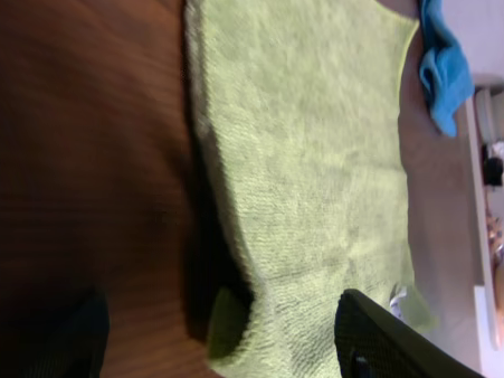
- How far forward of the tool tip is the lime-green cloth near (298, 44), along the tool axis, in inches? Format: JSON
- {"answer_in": 5.9}
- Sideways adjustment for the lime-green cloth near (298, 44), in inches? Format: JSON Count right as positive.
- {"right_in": 1.8}
